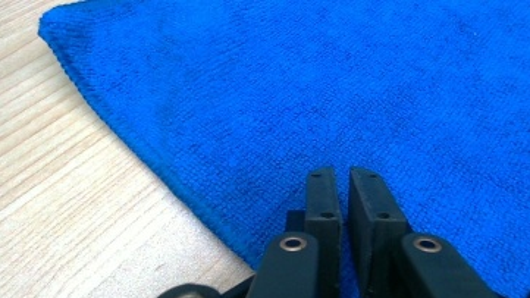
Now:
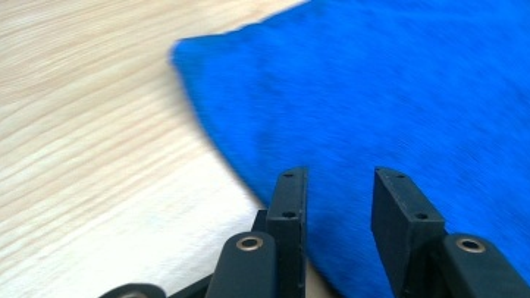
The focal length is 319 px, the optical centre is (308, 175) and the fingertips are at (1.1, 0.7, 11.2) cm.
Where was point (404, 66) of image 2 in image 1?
[328, 8]
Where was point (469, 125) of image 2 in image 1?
[404, 65]
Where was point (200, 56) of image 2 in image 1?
[81, 25]
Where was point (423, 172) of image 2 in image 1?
[353, 125]
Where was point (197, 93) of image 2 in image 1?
[84, 70]
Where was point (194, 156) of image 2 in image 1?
[89, 143]
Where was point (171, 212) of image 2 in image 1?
[65, 212]
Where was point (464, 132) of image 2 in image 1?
[399, 74]
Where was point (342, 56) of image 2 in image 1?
[254, 5]
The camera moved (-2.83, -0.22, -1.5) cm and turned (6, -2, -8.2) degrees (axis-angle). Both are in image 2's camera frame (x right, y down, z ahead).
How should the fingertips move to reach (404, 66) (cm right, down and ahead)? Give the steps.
Match in image 1: (328, 8)
Lens distortion: small
Without the rotation = (328, 8) rotated by (-6, 2, 8.2) degrees = (358, 53)
Parallax in x = 358 - 404 = -46 px
Pixels from centre = 358 - 308 = 50 px
Depth = (focal length * move right - pixels from centre * move ahead) / parallax = (319 * (-2.83) - 50 * (-1.5)) / (-46) = (-902.77 - (-75)) / (-46) = -827.77 / (-46) = 18.0 cm
Right of the camera = (x - centre x) * depth / focal length = (404 - 308) * 18.0 / 319 = 5.4 cm
Down from the camera = (y - centre y) * depth / focal length = (66 - 175) * 18.0 / 319 = -6.2 cm
Offset = (right, down, depth) - fingertips = (5.4, -6.2, 18.0) - (1.1, 0.7, 11.2) = (4.3, -6.9, 6.8) cm
Would closing now pinch that exact spot? no
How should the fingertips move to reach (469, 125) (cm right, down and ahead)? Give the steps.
Match in image 1: (404, 65)
Lens distortion: small
Without the rotation = (404, 65) rotated by (-6, 2, 8.2) degrees = (426, 115)
Parallax in x = 426 - 469 = -43 px
Pixels from centre = 426 - 308 = 118 px
Depth = (focal length * move right - pixels from centre * move ahead) / parallax = (319 * (-2.83) - 118 * (-1.5)) / (-43) = (-902.77 - (-177)) / (-43) = -725.77 / (-43) = 16.9 cm
Right of the camera = (x - centre x) * depth / focal length = (469 - 308) * 16.9 / 319 = 8.5 cm
Down from the camera = (y - centre y) * depth / focal length = (125 - 175) * 16.9 / 319 = -2.6 cm
Offset = (right, down, depth) - fingertips = (8.5, -2.6, 16.9) - (1.1, 0.7, 11.2) = (7.4, -3.3, 5.7) cm
Would closing now pinch that exact spot? no
